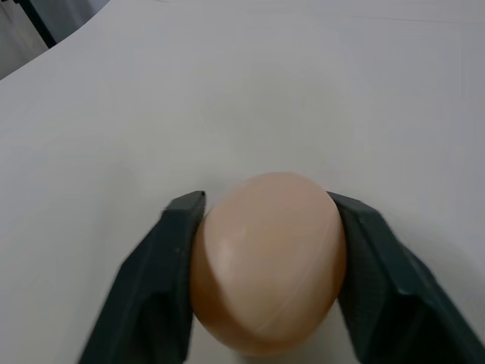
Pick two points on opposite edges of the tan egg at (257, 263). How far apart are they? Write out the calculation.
Physical span ≈ 3.7 cm
Endpoints: (192, 263), (345, 263)
Span in pixels = 345 - 192 = 153 px
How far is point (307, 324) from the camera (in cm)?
6.6
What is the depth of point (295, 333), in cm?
6.6
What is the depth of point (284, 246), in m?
0.068
